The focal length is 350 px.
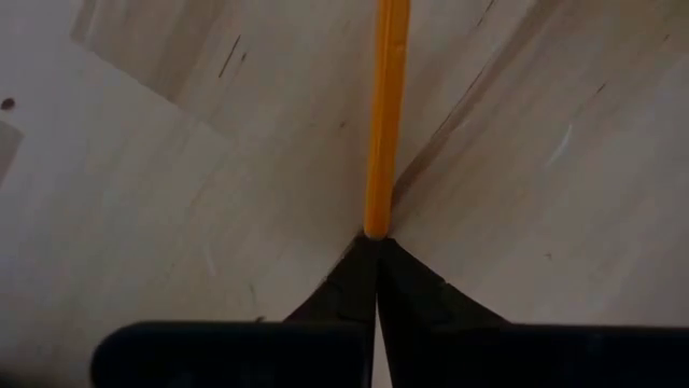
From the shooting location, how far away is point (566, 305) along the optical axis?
0.125 meters

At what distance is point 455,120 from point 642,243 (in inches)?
3.22

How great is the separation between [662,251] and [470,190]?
76mm

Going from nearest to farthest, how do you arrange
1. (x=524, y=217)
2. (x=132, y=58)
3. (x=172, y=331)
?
(x=172, y=331) → (x=132, y=58) → (x=524, y=217)

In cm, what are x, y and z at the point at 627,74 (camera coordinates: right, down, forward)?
(8.1, -3.5, 9.9)

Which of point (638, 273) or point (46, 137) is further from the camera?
point (638, 273)

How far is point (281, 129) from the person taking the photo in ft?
0.319

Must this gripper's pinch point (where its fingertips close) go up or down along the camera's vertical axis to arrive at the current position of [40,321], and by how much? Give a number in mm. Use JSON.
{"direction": "down", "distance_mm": 21}

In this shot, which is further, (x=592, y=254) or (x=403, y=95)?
(x=592, y=254)

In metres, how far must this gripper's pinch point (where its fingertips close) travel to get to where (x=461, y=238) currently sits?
0.028

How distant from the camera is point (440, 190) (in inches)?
4.19

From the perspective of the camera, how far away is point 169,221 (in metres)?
0.104

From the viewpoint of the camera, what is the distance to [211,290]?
0.113 metres

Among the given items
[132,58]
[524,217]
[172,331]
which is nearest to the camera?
[172,331]

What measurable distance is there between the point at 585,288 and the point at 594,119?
6.0 cm

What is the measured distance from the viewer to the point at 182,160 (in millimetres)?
98

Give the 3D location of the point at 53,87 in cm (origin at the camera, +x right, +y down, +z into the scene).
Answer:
(-7.6, -2.9, 9.0)

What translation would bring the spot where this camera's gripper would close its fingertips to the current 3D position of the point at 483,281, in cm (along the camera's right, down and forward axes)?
(3.7, 1.0, 0.9)

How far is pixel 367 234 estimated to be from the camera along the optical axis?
0.350 ft

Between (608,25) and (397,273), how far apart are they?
8.9cm

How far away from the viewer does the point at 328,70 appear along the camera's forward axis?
0.306ft

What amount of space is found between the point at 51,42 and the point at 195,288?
0.077m

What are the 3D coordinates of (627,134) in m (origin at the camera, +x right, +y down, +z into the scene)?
(0.085, -0.019, 0.105)

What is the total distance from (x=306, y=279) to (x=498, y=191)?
6.7 centimetres

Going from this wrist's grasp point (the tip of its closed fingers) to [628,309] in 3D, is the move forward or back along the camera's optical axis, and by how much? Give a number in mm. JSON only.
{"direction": "forward", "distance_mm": 18}

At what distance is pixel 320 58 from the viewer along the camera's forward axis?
0.302 ft
